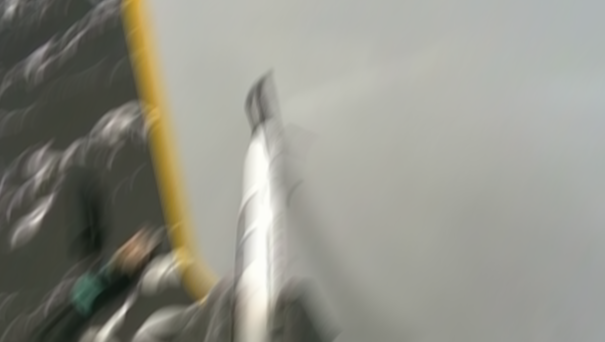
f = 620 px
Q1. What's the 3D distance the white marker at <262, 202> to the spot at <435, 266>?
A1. 2.9 inches.

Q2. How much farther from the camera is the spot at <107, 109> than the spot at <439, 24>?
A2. 8.4 inches.

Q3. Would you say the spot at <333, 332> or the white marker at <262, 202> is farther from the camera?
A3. The spot at <333, 332>.

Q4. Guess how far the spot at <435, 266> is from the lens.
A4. 8.2 inches.

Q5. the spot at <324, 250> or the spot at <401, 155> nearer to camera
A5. The spot at <401, 155>.

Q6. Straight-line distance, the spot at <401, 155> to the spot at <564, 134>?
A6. 1.9 inches.

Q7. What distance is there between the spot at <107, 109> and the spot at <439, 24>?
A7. 10.4 inches.

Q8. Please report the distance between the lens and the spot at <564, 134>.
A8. 6.3 inches.

